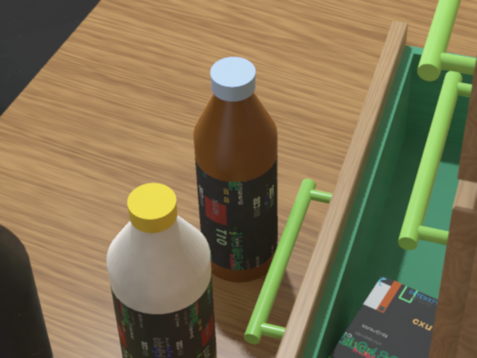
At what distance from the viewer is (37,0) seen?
249.2cm

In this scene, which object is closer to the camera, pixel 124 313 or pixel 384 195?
pixel 124 313

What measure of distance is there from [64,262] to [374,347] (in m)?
0.278

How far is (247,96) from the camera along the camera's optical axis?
0.773 metres

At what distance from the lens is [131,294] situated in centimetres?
73.3

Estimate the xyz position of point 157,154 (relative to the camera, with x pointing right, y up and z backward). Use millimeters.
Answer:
(-68, 21, -986)

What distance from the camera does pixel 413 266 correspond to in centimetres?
87.7

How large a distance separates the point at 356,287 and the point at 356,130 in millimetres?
118

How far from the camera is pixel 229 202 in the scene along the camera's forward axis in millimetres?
823

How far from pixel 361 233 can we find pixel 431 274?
90 millimetres

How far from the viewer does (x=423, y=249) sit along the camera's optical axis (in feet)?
2.914

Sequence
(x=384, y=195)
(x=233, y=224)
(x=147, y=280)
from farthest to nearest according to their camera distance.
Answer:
(x=384, y=195) → (x=233, y=224) → (x=147, y=280)

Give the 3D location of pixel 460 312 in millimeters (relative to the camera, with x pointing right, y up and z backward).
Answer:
(89, -53, -467)

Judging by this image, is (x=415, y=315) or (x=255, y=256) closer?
(x=415, y=315)

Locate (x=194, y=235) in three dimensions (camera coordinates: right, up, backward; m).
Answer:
(-0.028, -0.036, -0.743)

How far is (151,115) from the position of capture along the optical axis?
40.12 inches

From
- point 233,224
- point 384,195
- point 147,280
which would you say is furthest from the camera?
point 384,195

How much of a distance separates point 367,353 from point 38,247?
30.3 centimetres

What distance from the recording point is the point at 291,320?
70.8 cm

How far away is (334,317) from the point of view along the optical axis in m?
0.760

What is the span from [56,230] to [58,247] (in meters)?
0.018

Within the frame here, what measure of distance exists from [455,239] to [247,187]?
15.09 inches
